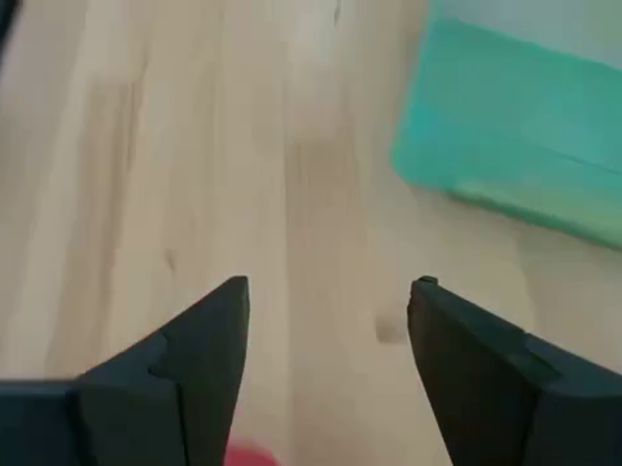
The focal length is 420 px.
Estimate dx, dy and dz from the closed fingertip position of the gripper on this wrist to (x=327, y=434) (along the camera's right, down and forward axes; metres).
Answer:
(0.002, 0.079, 0.092)

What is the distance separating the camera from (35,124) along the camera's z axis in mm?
253

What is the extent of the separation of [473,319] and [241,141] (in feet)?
0.70

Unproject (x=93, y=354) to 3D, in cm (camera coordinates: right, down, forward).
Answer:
(-10.7, 6.0, 20.2)

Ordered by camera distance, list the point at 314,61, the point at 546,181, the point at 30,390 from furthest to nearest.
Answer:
the point at 314,61 > the point at 546,181 > the point at 30,390

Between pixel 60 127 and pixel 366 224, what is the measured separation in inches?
7.84

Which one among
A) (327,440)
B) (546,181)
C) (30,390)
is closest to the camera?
(30,390)

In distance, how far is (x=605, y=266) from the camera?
0.27 metres

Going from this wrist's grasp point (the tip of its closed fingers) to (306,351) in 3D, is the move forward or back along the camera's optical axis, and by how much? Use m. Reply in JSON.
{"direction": "forward", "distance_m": 0.108}

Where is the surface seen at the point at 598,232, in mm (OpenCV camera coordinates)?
(175, 0, 262)

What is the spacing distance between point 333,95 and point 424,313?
22.7cm

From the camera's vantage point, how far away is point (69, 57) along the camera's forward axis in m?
0.28

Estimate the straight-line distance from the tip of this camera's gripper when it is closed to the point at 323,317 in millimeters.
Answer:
120

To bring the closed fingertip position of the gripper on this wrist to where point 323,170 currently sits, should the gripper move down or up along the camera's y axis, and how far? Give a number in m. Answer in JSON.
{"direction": "up", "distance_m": 0.057}

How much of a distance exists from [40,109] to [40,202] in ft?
0.23

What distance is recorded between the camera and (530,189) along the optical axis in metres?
0.24

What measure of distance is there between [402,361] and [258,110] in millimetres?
179

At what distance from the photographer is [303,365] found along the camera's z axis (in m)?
0.21

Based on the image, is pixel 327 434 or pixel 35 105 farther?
pixel 35 105

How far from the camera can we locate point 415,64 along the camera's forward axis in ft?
1.03

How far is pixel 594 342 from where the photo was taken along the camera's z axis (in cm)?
24.2

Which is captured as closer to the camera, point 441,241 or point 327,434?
point 327,434

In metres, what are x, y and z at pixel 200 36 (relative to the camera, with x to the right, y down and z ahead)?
(-0.080, -0.142, 0.299)

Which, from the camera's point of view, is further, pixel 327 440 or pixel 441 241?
pixel 441 241

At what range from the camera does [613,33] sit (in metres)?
0.33

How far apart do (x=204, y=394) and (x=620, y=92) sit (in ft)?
1.29

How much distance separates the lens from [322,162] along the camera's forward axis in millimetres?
267
